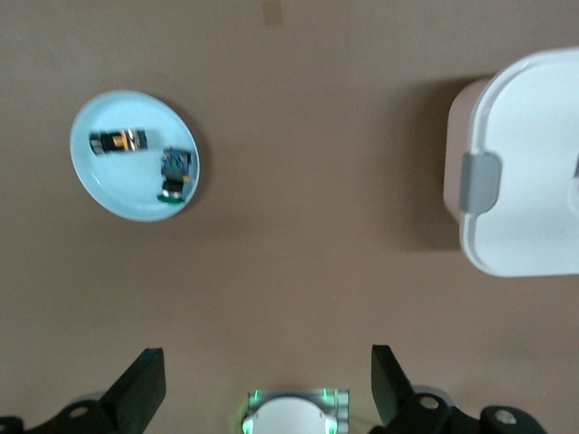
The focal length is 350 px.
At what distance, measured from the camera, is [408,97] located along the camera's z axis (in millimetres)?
472

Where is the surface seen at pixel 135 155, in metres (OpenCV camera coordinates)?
(-0.231, -0.096, 0.513)

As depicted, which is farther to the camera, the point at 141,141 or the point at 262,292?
the point at 262,292

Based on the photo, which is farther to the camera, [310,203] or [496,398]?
[496,398]

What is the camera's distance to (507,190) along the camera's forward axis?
0.362 m

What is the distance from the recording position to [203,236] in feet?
1.833

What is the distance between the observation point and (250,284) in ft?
1.931

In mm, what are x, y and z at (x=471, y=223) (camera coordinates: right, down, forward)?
(194, 3, 378)

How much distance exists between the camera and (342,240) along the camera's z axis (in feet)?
1.817

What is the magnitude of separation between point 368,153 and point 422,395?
0.426m

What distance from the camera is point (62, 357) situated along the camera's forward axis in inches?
26.08

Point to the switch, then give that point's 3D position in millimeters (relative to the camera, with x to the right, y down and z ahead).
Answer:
(119, 140), at (-232, -108, 469)

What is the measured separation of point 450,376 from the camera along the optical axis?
64.8cm

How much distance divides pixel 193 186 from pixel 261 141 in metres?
0.119

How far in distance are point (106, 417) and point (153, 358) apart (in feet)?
0.121

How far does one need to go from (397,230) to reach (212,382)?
454 mm

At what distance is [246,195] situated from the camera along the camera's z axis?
0.532 m

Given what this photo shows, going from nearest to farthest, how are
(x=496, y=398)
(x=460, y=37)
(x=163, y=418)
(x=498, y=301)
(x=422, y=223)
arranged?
(x=460, y=37)
(x=422, y=223)
(x=498, y=301)
(x=496, y=398)
(x=163, y=418)

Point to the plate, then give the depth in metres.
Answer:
[126, 192], 0.534 metres
